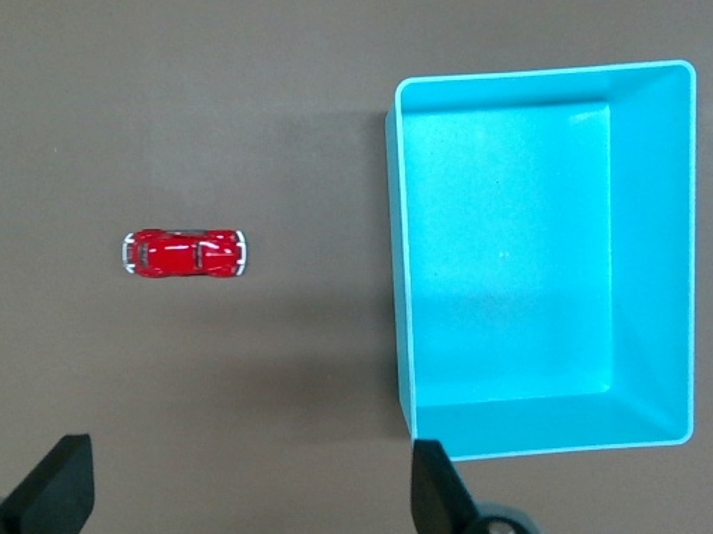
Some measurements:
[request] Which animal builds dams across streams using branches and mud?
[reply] The beaver
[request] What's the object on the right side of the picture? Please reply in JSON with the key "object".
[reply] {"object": "bin"}
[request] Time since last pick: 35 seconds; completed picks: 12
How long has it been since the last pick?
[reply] It has been 35 seconds since the last pick.
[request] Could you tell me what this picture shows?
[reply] A small red toy car and an empty bright blue bin sit on a grayish-brown surface, with two dark gripper fingers poking in at the bottom.
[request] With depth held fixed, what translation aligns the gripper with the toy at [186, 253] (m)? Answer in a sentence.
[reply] I'd say 0.087 m left and 0.020 m up.
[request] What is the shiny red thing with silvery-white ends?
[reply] A toy car
